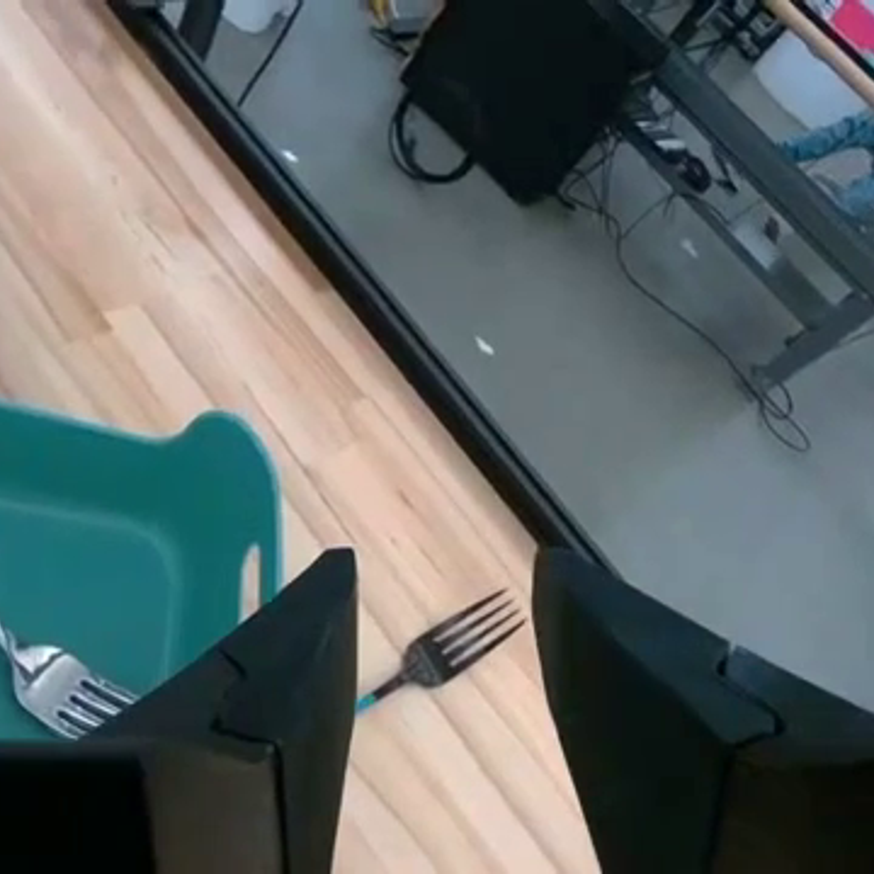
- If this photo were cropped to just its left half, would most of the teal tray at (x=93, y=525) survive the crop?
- yes
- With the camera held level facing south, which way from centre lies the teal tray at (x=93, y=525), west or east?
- east
